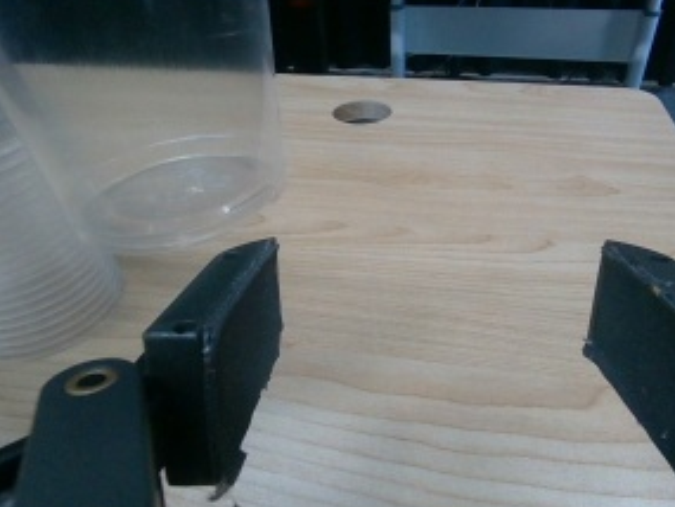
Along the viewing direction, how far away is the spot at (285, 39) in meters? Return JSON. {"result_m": 2.060}
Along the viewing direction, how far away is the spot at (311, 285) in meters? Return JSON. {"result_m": 0.263}
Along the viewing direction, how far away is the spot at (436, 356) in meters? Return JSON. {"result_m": 0.219}
